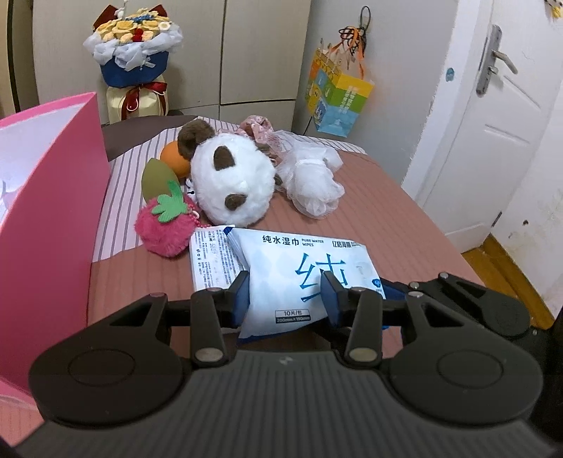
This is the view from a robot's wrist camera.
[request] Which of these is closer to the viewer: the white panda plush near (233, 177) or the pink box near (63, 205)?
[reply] the pink box
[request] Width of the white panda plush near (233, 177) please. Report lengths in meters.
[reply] ~0.066 meters
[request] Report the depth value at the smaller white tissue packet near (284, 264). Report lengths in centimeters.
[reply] ~16.5 centimeters
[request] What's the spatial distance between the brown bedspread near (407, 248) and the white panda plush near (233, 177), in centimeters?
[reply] ~19.2 centimeters
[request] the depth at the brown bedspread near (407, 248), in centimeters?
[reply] ~25.9 centimeters
